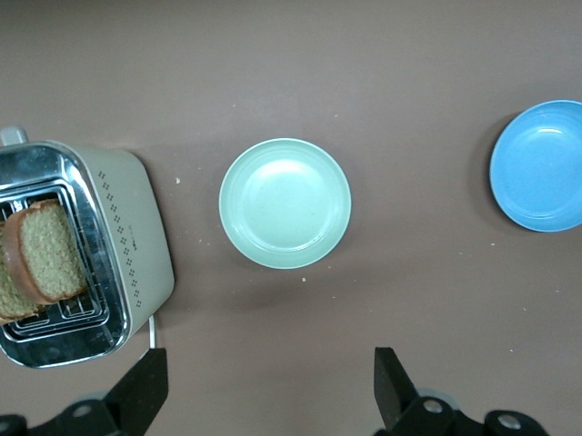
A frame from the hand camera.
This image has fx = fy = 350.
Q1. From the camera's view, does the toaster add to the count of things on the gripper's left side?
A1. Yes.

Q2. Suppose the toaster is slid to the right in the camera's view while the gripper stays still. Relative to the gripper, is the toaster moving away from it or toward it?
A2. Toward it.

